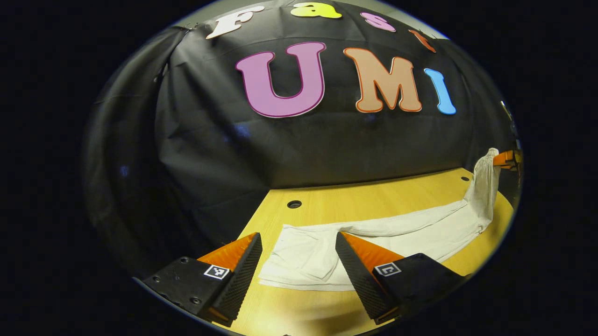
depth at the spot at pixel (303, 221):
406 millimetres
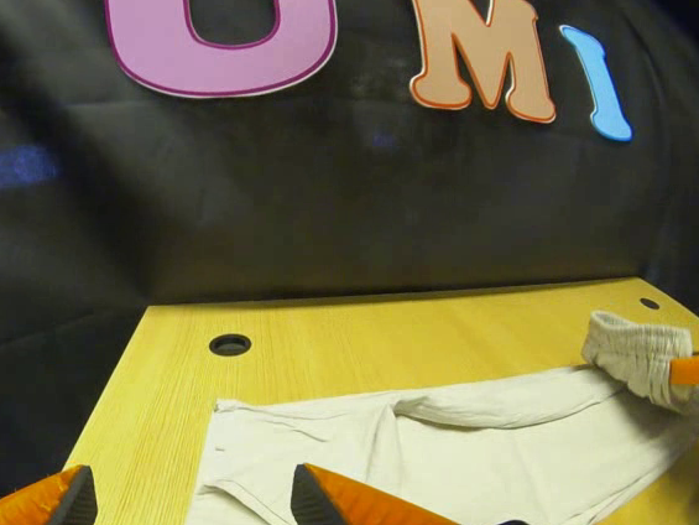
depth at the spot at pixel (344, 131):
487 millimetres
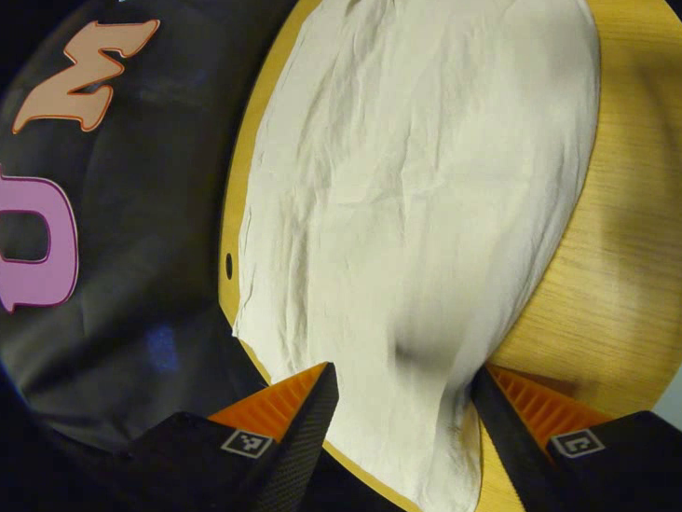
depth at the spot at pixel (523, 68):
92 millimetres
